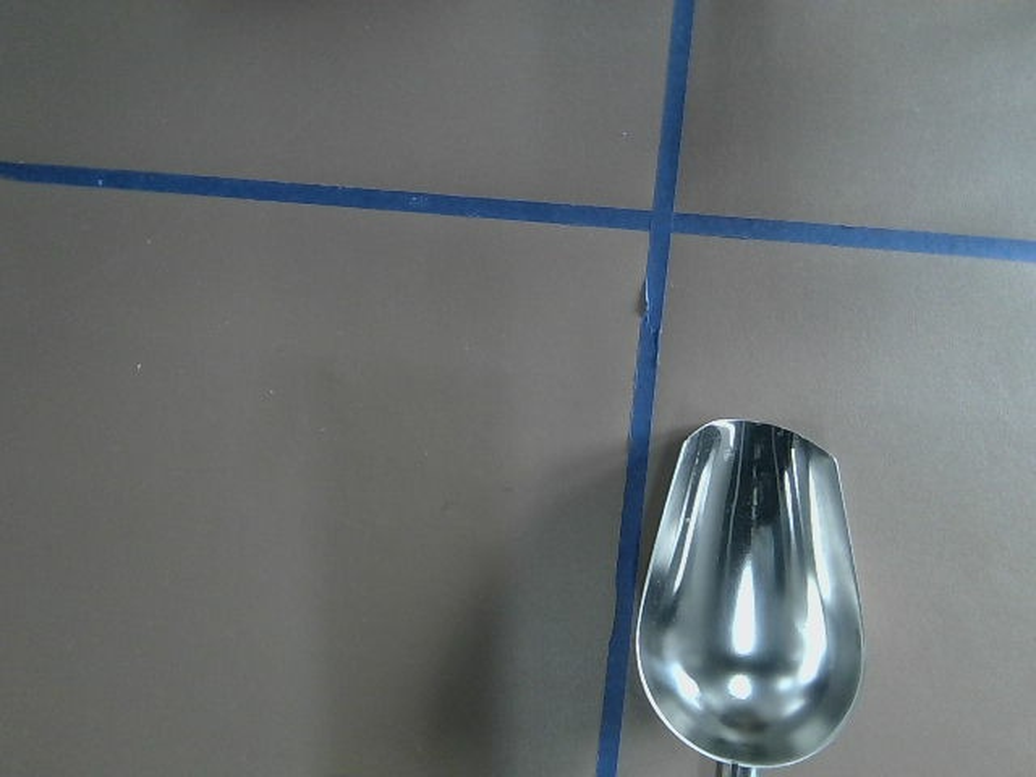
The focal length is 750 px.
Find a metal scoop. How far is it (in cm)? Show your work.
Position in the image: (751, 609)
Endpoints: (645, 584), (862, 615)
Span in the image = sqrt((862 - 645)**2 + (615 - 584)**2) = 219 px
True span ~ 9.7 cm
Depth = focal length * true span / span in the image = 750 * 9.7 / 219 = 33.2 cm
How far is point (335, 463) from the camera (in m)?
0.375
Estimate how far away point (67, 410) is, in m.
0.386
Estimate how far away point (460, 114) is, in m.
0.370
